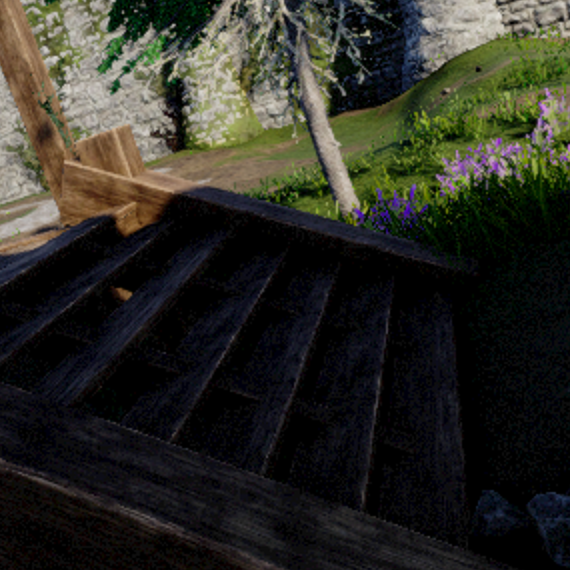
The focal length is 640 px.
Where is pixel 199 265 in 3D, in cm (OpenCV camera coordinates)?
(-55, -12, 393)

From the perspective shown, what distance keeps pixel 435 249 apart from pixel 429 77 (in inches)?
773

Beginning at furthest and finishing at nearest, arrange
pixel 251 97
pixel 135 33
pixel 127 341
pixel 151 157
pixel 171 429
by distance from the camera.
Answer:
1. pixel 151 157
2. pixel 251 97
3. pixel 135 33
4. pixel 127 341
5. pixel 171 429

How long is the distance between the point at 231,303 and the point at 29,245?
2227 mm

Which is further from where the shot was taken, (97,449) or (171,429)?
(171,429)

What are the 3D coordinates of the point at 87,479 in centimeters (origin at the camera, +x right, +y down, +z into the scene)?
(-63, 62, 195)

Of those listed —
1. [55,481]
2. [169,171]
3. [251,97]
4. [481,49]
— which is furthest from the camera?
[251,97]

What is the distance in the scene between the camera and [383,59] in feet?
86.7

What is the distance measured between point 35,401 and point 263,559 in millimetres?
988

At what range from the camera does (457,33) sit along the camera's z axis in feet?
73.3

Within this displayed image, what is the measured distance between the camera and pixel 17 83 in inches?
238

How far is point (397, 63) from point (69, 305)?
83.4ft

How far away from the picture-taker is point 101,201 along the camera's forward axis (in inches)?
191

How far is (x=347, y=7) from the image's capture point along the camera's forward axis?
25967mm

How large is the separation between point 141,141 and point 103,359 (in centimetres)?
2830

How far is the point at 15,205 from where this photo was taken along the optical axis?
27634 millimetres

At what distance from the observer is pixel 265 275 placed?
4.18 metres

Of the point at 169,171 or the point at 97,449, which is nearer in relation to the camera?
the point at 97,449

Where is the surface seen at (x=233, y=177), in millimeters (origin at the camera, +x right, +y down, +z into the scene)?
(-1841, -3533, 21202)

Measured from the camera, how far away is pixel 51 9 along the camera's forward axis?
92.0 feet

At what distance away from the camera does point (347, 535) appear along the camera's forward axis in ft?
6.69

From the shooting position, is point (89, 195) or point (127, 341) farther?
point (89, 195)

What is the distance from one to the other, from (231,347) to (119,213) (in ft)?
5.88
